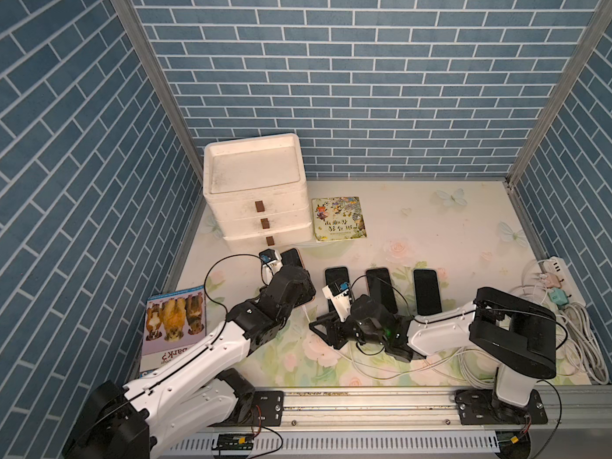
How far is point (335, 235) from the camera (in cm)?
106.2
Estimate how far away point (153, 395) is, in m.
0.43
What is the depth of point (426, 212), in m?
1.14
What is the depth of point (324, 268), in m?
0.98
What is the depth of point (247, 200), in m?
0.87
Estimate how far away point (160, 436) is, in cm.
47.1
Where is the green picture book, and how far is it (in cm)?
(339, 218), 111.4 cm
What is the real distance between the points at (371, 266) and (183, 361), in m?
0.61
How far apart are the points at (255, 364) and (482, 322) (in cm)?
58.1
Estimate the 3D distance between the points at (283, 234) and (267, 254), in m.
0.25
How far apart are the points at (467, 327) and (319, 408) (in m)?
0.46
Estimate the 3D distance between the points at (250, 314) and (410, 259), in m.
0.57
